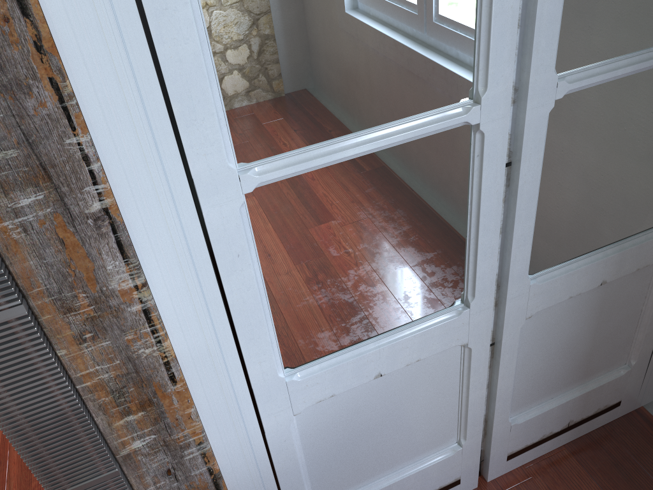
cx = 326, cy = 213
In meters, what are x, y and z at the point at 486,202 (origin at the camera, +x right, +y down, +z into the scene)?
(0.29, -0.02, 1.01)

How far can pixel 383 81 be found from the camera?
82 cm

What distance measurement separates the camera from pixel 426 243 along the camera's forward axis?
3.37ft

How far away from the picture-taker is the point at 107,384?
0.89 meters

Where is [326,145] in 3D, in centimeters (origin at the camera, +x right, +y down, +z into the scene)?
(0, -10, 84)

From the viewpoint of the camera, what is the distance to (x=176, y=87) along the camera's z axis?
27.5 inches

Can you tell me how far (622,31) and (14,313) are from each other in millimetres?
1031

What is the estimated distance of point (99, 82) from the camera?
66 cm

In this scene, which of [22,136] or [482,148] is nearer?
[22,136]

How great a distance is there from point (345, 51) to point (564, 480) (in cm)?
141

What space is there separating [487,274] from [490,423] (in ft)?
1.78

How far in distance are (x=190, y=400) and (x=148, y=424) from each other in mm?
80

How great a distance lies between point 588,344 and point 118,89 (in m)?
1.30

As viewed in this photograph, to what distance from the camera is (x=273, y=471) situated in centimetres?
118

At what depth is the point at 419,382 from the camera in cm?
125

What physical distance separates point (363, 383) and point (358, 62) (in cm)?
66

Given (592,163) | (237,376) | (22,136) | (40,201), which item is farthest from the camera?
(592,163)

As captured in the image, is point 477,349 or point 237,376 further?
point 477,349

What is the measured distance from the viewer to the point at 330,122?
2.70ft

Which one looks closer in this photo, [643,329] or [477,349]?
[477,349]

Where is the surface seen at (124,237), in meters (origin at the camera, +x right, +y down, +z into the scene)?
(-0.27, 0.03, 0.77)

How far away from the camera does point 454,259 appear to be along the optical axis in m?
1.08

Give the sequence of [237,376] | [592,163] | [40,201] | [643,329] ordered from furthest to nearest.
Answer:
[643,329] > [592,163] > [237,376] > [40,201]
